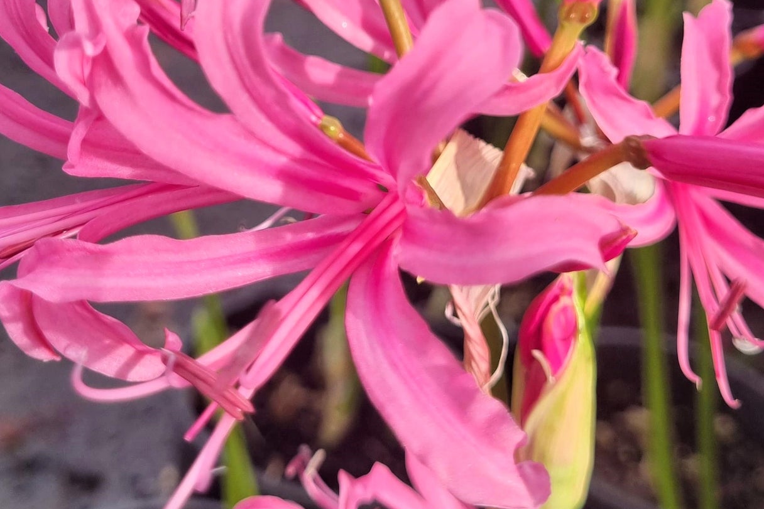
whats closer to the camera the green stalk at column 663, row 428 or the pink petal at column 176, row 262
pink petal
